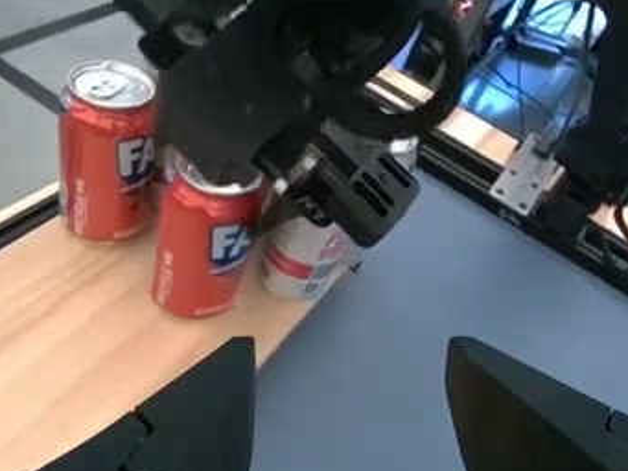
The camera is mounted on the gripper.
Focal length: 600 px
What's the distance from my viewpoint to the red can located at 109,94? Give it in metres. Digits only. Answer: 0.384
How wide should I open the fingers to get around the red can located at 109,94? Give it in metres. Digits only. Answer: 0.063
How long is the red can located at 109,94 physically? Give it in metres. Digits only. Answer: 0.128
